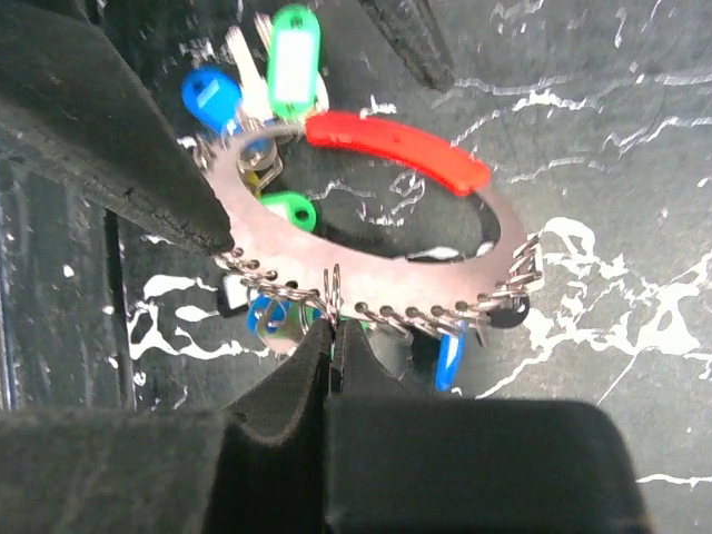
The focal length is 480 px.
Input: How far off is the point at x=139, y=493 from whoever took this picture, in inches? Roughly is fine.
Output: Around 1 in
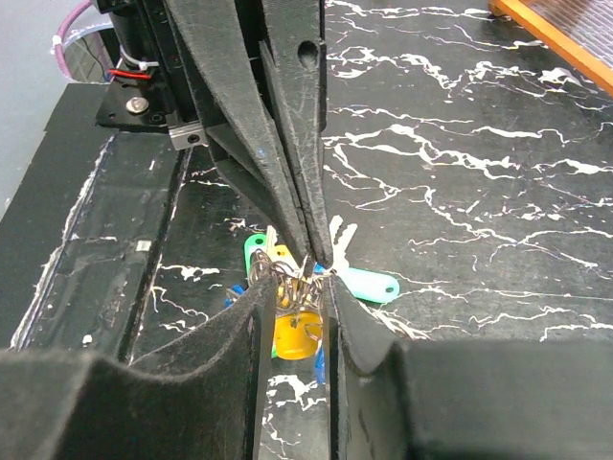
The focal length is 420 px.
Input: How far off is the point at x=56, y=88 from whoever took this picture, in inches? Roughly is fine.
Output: Around 16 in
